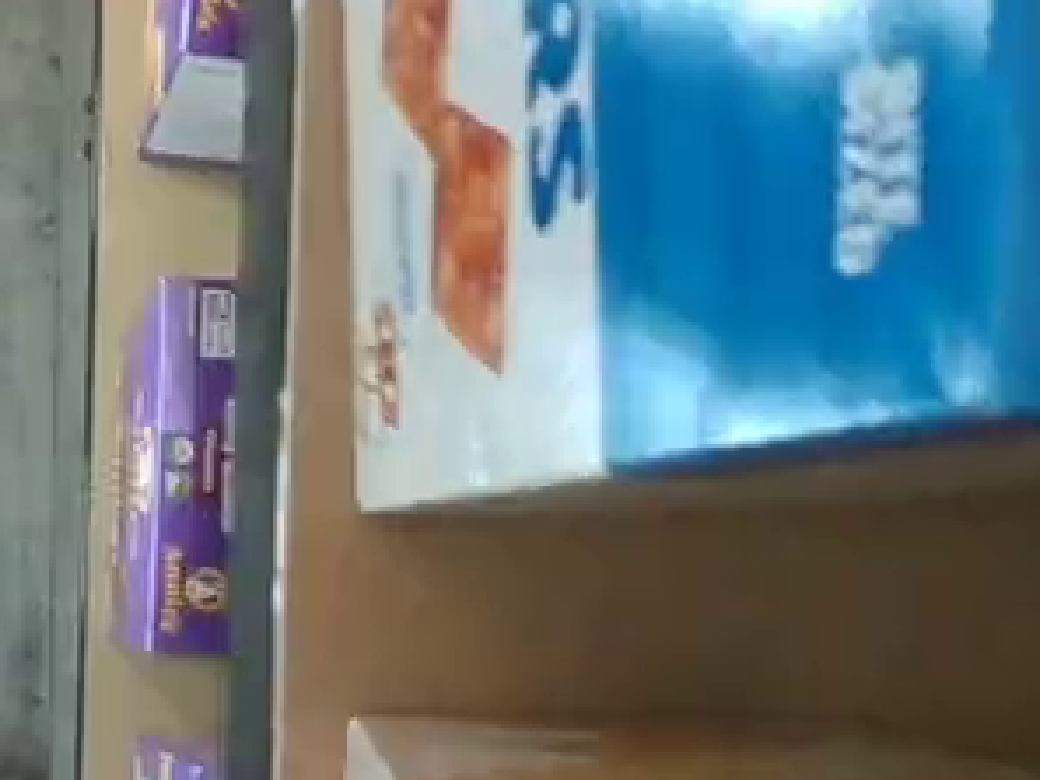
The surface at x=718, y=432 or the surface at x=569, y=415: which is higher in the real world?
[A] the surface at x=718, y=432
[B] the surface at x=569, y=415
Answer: A
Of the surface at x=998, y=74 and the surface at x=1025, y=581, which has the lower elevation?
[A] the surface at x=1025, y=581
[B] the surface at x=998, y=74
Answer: A
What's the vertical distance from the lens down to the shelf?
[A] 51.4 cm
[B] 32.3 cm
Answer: B
